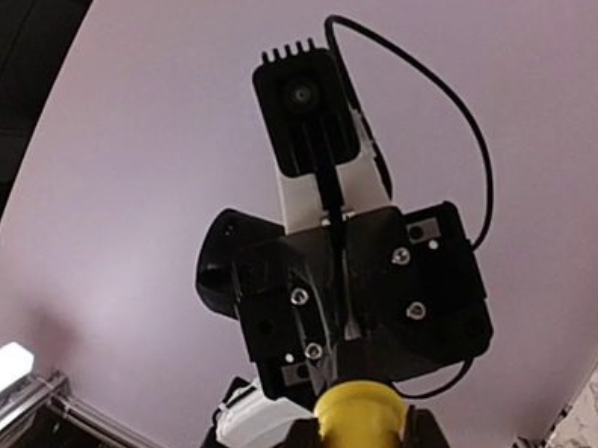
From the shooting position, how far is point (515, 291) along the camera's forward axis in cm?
72.6

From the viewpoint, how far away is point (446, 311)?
0.667 ft

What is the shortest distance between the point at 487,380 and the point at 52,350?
2.307 feet

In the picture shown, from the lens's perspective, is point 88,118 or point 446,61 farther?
point 88,118

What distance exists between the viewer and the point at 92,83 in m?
0.74

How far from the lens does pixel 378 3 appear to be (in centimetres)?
69.8

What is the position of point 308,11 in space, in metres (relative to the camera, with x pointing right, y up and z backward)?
(0.011, 0.305, -0.707)

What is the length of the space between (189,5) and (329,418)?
73.9cm

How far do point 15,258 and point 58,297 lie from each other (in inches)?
3.95

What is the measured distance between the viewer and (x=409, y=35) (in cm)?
69.9

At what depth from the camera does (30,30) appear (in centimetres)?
294.1

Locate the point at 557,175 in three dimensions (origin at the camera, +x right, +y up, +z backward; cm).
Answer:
(38.2, 6.6, -70.2)

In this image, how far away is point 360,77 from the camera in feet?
2.33

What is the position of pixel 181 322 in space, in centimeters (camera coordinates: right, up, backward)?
(-17.8, -15.0, -77.4)

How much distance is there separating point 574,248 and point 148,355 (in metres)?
0.68

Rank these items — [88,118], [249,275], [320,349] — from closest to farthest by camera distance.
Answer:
[320,349] < [249,275] < [88,118]

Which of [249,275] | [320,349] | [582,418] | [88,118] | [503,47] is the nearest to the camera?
[320,349]

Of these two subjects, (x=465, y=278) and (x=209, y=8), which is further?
(x=209, y=8)

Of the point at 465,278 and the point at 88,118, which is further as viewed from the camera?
the point at 88,118

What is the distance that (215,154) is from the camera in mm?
741

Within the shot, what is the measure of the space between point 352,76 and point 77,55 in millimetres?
431

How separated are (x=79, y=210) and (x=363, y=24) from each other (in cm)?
51.3

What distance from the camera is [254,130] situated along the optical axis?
733 millimetres
